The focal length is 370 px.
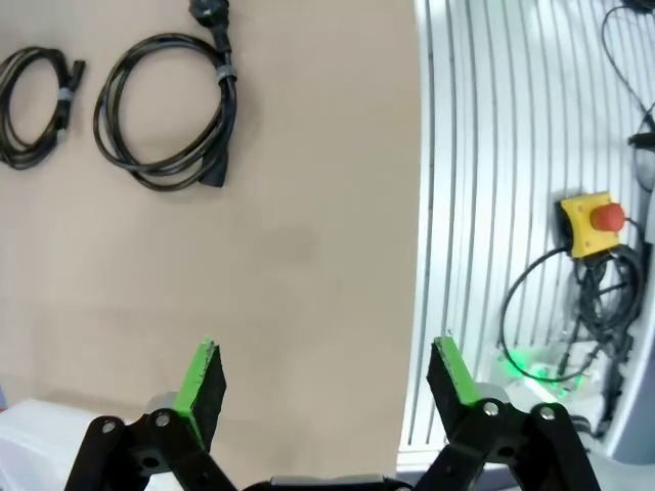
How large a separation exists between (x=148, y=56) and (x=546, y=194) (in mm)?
532

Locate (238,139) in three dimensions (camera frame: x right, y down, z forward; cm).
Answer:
(-8.0, -10.4, 32.3)

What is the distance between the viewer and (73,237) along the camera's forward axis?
346 millimetres

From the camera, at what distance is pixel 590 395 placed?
1.393 feet

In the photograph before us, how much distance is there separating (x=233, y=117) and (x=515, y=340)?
1.590 feet

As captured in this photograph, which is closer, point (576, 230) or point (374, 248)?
point (374, 248)

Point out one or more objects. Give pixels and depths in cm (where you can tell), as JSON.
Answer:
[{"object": "small coil", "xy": [32, 92], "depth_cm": 31.8}, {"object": "plug cable", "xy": [169, 113]}, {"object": "yellow emergency-stop box", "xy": [588, 219], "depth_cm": 40.8}]

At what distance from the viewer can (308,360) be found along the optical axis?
359mm

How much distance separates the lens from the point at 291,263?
34.2 centimetres

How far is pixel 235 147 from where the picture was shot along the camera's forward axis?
325 millimetres

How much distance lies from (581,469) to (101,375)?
466mm

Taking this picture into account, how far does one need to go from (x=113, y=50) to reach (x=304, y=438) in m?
0.47

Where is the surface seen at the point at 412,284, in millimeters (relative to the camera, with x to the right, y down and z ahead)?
(82, 30, 341)

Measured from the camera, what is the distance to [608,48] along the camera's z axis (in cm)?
41.0

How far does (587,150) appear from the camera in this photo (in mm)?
449

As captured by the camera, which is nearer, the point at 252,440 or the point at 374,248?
the point at 374,248

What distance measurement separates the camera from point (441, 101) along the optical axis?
17.75 inches

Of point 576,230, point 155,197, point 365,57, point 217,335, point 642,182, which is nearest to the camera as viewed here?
point 365,57
